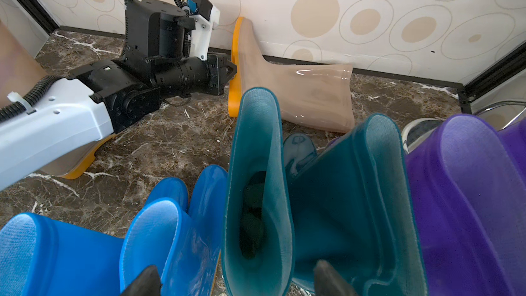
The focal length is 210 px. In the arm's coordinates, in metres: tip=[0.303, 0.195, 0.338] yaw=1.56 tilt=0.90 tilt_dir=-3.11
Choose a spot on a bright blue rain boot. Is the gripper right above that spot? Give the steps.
Bright blue rain boot: pixel (41, 285)
Where the gripper would land: (246, 262)
Error right in the picture ≈ -0.143 m
Error up in the picture ≈ -0.013 m
Picture right, in the arm's axes = (cos(yaw), sin(yaw)) = (cos(1.56), sin(1.56)) = (0.011, 1.000)
Picture up, in the arm's axes = (-sin(yaw), cos(yaw)) = (-1.000, 0.011)
Move = error right · picture right + error up · picture up = -0.143 · (0.011, 1.000) + (-0.013) · (-1.000, 0.011) = (0.011, -0.143) m
Target = tip + move = (0.303, 0.195) + (0.011, -0.143) = (0.314, 0.052) m
Length of the move = √(0.011² + (-0.143)²) = 0.143 m
Lined up (within 0.02 m)? 0.143 ≥ 0.02, so no
